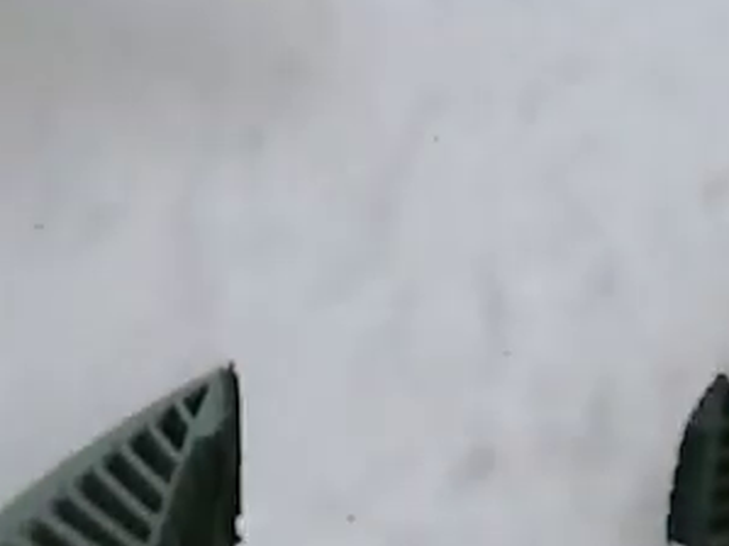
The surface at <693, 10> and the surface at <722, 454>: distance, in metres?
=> 0.09
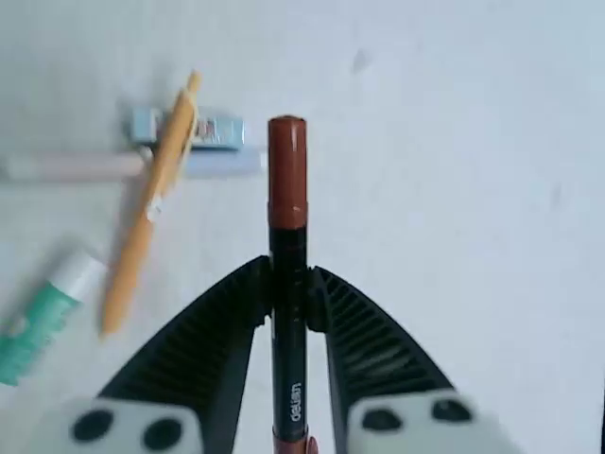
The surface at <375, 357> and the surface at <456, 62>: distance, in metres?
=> 0.30
